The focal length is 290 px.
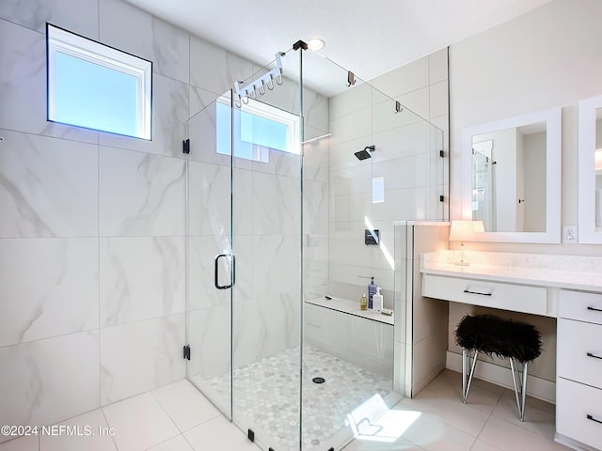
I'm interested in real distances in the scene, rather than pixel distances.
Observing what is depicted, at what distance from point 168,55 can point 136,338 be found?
6.75 ft

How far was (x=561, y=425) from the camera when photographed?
154cm

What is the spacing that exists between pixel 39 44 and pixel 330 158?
204 cm

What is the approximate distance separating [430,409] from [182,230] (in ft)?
6.99

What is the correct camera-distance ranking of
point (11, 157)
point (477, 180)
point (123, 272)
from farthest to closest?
1. point (477, 180)
2. point (123, 272)
3. point (11, 157)

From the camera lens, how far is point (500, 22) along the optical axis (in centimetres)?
217

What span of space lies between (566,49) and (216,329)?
3.07 metres

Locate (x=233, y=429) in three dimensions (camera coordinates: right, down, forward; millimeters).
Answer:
(-392, 1193, 1703)

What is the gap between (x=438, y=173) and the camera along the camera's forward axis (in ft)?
8.25

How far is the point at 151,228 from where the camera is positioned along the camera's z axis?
2.11m

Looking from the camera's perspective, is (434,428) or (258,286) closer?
(434,428)

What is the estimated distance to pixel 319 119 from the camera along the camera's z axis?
2.66m

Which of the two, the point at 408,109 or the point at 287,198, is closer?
the point at 287,198

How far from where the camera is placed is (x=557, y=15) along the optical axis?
1.96m

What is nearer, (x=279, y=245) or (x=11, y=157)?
(x=11, y=157)

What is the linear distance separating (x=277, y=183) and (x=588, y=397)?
2.15m

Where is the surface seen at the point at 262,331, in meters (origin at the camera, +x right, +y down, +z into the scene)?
(-0.30, 0.84, 2.31)

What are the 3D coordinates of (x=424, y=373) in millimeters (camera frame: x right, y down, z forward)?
(916, 1097, 2164)

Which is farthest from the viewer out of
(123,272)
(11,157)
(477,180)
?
(477,180)

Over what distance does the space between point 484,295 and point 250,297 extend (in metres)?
1.58

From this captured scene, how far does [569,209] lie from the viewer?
6.32 feet

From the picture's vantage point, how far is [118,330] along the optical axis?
1.96 m

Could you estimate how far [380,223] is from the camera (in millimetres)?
2412
